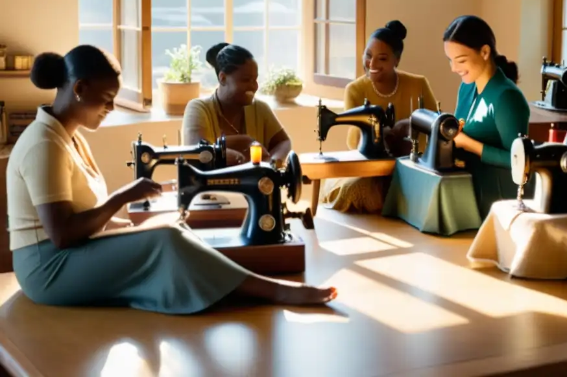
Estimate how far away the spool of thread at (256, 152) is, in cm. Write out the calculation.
Edge pixels: (255, 141), (255, 164)
Actual size ≈ 7.5 cm
Size in the image = 164 - 141 = 23 px
Focal length ≈ 960 px
Distance from the camera = focal length * actual size / size in the image = 960 * 7.5 / 23 = 313.0 cm
